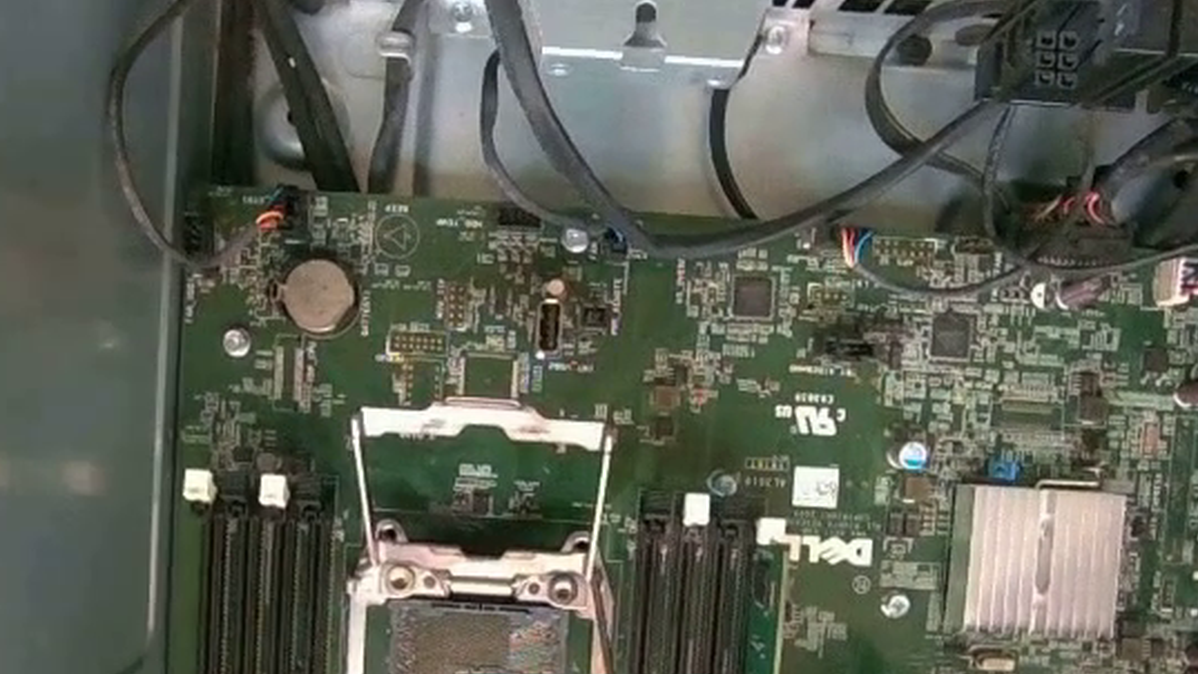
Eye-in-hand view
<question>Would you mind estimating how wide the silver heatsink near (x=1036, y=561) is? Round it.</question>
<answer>about 5 centimetres</answer>
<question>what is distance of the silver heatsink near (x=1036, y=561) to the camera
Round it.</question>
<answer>about 25 centimetres</answer>
